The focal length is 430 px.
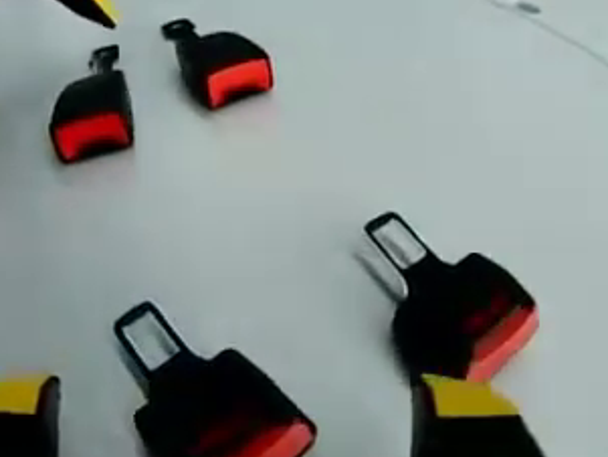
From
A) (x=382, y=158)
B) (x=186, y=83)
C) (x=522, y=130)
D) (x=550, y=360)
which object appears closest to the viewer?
(x=550, y=360)

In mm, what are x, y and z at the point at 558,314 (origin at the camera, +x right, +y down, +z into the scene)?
(126, 43, 179)

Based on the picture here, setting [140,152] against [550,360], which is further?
[140,152]

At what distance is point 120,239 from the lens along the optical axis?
7.93 inches

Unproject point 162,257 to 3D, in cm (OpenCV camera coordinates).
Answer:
(-6.7, 1.5, 19.6)

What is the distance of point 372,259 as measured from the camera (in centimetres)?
19.8

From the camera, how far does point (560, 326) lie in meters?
0.175

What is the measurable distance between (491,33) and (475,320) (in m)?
0.323

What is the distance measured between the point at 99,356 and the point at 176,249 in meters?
0.064

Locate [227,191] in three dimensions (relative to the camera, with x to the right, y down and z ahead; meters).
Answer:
(-0.041, -0.020, 0.223)

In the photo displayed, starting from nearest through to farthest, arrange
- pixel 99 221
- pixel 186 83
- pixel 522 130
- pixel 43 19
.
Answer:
pixel 99 221 → pixel 522 130 → pixel 186 83 → pixel 43 19

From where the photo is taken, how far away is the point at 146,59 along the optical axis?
316 millimetres

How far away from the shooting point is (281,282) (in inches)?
7.48

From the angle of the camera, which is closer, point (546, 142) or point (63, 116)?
point (63, 116)

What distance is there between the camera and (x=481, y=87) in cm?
29.1

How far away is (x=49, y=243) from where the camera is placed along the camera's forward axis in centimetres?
19.8

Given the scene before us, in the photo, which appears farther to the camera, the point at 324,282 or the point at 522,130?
the point at 522,130

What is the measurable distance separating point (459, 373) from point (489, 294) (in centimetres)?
3.3

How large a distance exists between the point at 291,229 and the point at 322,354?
0.066 meters

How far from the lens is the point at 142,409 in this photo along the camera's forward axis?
13.0cm

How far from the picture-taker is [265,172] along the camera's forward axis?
23.2 cm

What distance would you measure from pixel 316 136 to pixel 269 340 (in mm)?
130

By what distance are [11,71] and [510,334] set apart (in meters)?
0.444
